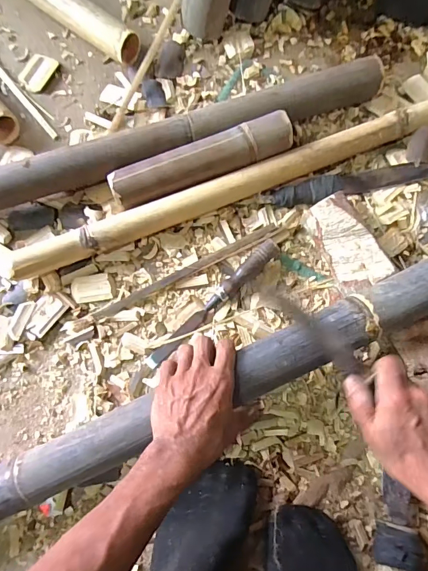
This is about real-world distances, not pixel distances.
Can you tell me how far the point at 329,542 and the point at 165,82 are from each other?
70.5 centimetres

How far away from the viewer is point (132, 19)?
69.6 centimetres

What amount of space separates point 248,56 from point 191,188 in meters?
0.278

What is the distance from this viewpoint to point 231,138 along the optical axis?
55.2 centimetres

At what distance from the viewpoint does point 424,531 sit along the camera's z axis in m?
0.470

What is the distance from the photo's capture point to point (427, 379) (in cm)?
47.8

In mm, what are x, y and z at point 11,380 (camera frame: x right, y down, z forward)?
(-279, 132, 538)

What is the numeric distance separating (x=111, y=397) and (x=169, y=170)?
0.317 meters

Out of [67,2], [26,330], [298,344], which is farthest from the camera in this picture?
[67,2]

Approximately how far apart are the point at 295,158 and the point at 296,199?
57 mm

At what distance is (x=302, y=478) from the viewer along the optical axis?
493 mm

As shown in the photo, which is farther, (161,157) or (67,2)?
(67,2)

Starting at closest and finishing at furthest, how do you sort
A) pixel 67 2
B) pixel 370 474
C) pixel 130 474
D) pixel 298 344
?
pixel 130 474 < pixel 298 344 < pixel 370 474 < pixel 67 2

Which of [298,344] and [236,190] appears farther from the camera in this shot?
[236,190]

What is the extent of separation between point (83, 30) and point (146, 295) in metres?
0.435

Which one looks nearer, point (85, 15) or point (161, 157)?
point (161, 157)

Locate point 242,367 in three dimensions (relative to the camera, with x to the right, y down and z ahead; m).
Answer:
(0.033, 0.095, 0.448)

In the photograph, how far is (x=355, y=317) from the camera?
451 millimetres

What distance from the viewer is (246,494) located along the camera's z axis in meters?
0.473

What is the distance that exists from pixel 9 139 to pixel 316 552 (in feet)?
2.390

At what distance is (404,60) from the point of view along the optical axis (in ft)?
2.199

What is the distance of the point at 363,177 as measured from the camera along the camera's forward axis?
0.595m

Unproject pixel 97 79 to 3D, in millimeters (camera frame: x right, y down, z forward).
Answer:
(-190, -335, 681)
